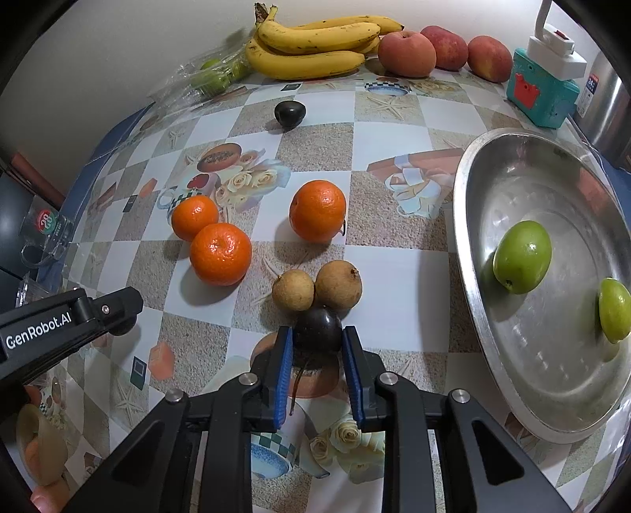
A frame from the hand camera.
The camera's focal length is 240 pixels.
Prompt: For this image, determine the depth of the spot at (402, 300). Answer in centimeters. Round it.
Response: 13

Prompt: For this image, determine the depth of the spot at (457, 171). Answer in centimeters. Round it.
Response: 12

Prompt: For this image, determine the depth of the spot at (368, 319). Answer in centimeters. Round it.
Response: 13

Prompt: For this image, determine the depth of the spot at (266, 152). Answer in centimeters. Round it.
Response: 20

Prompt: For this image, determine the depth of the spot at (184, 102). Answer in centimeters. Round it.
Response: 31

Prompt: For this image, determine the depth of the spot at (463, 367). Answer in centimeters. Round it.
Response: 11

